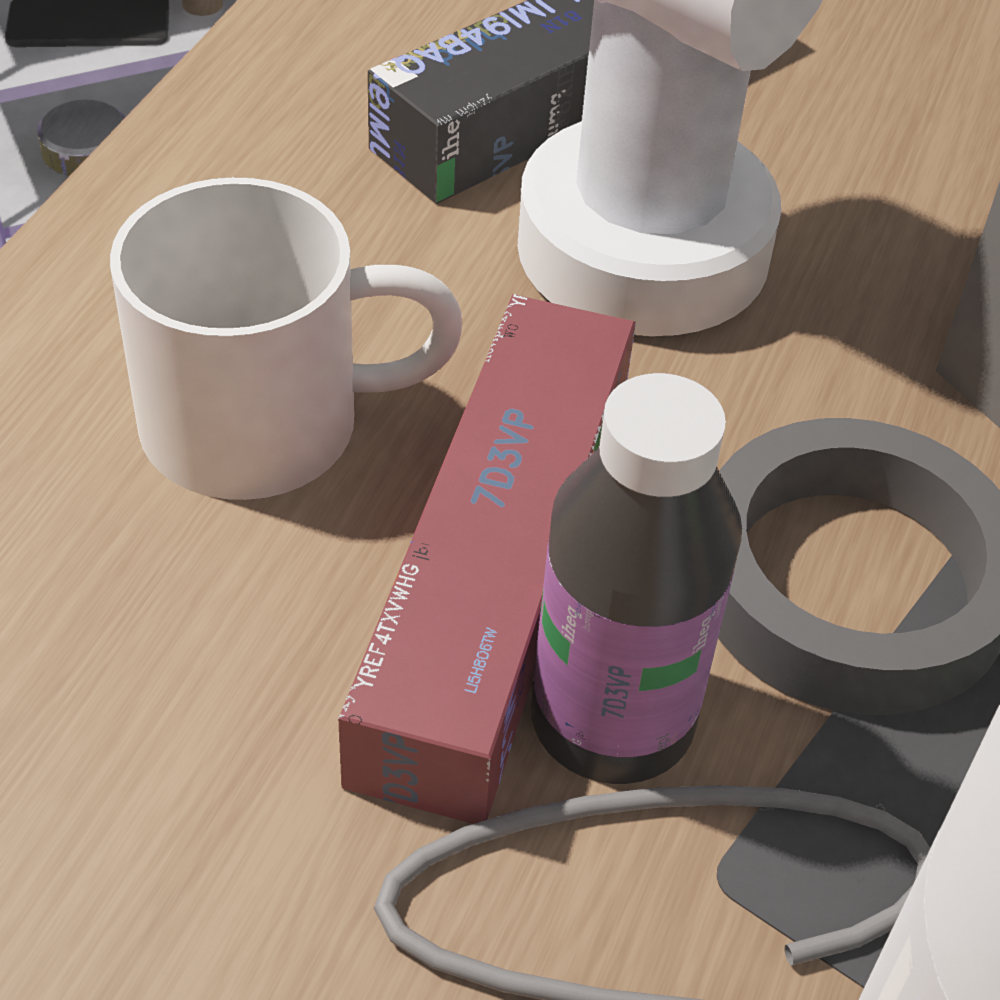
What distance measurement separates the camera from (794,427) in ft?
1.866

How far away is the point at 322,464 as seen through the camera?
576 millimetres

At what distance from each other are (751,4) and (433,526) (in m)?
0.188

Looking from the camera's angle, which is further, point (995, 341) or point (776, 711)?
point (995, 341)

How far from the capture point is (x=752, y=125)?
71.7cm

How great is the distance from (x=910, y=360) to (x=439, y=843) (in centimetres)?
26.8

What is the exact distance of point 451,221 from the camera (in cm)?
66.8

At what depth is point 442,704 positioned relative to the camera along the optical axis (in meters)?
0.475

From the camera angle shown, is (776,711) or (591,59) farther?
(591,59)

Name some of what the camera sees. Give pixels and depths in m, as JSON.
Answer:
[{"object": "bottle", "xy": [636, 585], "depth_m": 0.435}, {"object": "mug", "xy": [262, 377], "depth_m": 0.529}]

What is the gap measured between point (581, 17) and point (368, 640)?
11.73 inches

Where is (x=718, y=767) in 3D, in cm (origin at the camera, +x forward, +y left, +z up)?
(51.0, -6.5, -8.0)

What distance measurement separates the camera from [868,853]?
493 mm

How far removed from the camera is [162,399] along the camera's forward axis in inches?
21.38

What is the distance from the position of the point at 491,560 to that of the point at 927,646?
13.3cm

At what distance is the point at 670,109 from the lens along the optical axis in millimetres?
574

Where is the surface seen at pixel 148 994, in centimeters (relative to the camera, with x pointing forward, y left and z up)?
(45.6, 9.4, -13.2)

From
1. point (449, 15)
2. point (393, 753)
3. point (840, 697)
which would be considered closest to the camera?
point (393, 753)
